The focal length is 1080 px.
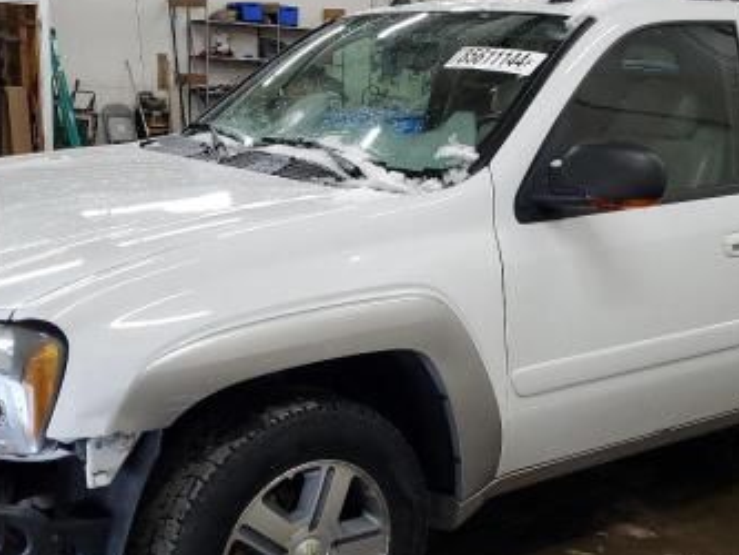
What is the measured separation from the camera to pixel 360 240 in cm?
240

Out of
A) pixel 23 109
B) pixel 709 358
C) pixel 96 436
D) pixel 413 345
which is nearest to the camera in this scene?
pixel 96 436

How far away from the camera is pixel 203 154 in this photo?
10.5 feet

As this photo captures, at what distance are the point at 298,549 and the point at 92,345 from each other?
0.70m

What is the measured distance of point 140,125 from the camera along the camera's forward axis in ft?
39.0

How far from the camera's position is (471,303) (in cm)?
252

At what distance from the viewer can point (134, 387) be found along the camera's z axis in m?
2.04

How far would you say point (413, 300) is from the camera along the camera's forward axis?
7.92 feet

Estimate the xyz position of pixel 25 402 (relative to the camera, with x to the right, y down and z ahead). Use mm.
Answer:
(-636, 234, 2022)

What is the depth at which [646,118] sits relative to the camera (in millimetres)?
2988

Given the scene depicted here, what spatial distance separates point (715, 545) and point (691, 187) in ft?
3.98

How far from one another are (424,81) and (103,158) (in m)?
0.98

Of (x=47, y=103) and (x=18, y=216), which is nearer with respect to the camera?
(x=18, y=216)

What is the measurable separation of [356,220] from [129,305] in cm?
57

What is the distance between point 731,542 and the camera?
3.43m

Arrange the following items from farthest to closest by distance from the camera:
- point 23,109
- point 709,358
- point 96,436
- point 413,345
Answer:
point 23,109, point 709,358, point 413,345, point 96,436

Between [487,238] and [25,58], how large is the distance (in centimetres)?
868

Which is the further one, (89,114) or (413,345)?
(89,114)

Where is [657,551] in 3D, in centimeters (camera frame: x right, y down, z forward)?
(92, 88, 335)

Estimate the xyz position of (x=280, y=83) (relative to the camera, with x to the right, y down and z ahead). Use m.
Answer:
(-0.29, -0.63, 3.62)

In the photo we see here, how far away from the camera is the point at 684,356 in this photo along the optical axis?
3016 mm

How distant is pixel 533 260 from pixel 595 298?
0.79 feet

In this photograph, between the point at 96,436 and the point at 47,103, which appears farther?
the point at 47,103
